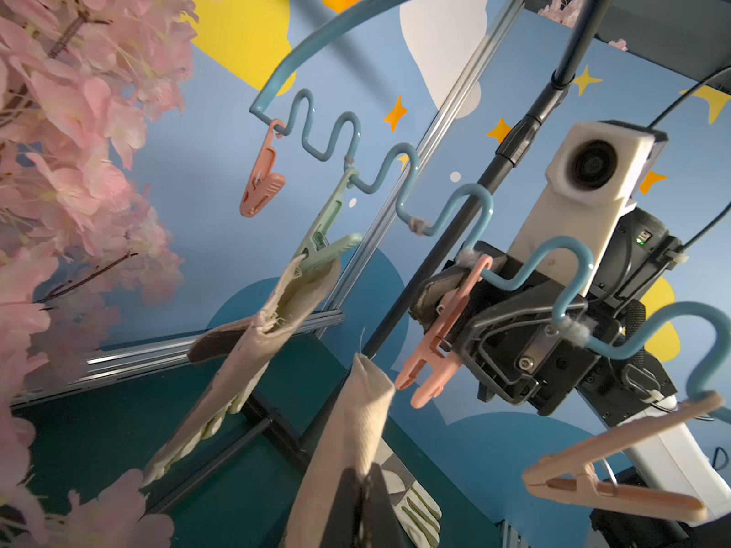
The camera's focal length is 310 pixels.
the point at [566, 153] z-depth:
0.162 meters
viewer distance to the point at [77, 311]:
0.293 meters
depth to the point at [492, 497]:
0.777 meters
